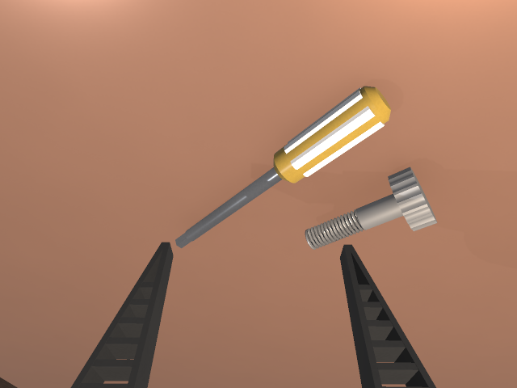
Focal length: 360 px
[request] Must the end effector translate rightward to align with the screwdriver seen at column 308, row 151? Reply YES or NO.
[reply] YES.
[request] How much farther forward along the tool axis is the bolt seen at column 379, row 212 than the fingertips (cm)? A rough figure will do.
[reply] 3 centimetres.
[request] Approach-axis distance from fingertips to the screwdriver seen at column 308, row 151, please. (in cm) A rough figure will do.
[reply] 4 centimetres.
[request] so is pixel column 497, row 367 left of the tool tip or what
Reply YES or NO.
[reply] NO.
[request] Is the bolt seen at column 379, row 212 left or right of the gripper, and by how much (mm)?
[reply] 58 millimetres right.
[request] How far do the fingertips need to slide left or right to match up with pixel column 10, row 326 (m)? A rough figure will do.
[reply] 0.22 metres left.
